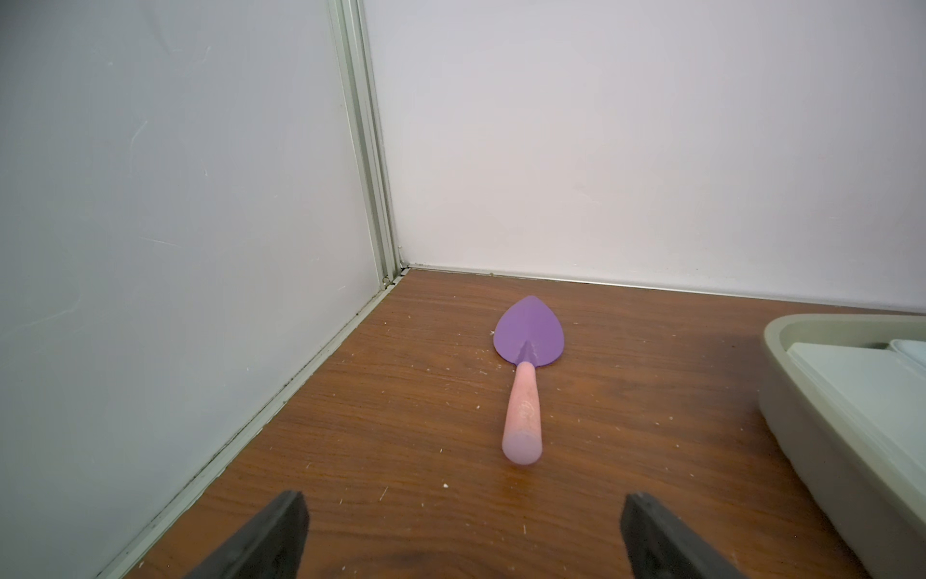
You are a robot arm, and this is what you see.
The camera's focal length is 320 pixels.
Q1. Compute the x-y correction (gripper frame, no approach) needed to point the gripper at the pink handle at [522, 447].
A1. 3.9 centimeters right, then 8.5 centimeters down.

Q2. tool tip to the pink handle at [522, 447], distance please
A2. 12.8 centimeters.

